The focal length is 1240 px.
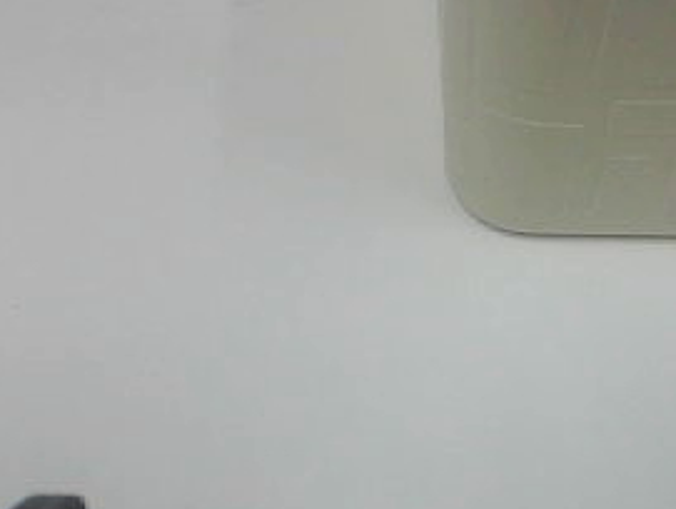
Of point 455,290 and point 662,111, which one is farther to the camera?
point 455,290

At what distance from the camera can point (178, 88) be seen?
0.513m

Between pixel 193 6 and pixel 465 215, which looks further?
pixel 193 6

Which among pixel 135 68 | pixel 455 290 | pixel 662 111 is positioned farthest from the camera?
pixel 135 68

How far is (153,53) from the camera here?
0.527 m

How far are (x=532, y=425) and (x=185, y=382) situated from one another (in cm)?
11.6

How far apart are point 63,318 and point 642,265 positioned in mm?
206

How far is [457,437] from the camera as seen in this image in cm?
40.4

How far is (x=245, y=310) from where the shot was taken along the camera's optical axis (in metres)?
0.439

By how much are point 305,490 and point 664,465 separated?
0.115 meters

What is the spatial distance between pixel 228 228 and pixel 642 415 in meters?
0.165

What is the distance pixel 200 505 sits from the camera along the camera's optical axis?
39.1cm

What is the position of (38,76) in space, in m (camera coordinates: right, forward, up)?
(-0.121, 0.518, 0.072)

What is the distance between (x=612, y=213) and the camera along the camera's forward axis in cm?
43.6

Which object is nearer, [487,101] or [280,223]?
[487,101]

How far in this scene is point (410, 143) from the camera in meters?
0.492

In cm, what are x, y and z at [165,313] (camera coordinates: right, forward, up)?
(-6.0, 44.0, -2.0)

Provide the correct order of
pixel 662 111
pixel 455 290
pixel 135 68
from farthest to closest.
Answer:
pixel 135 68 → pixel 455 290 → pixel 662 111

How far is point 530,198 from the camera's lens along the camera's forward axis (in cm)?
43.3

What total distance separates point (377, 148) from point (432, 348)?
0.324 ft

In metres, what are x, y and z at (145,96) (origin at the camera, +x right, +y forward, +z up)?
(-0.077, 0.510, 0.064)

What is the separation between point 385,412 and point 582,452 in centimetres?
6.6

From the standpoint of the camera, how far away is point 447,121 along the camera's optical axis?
0.437 m
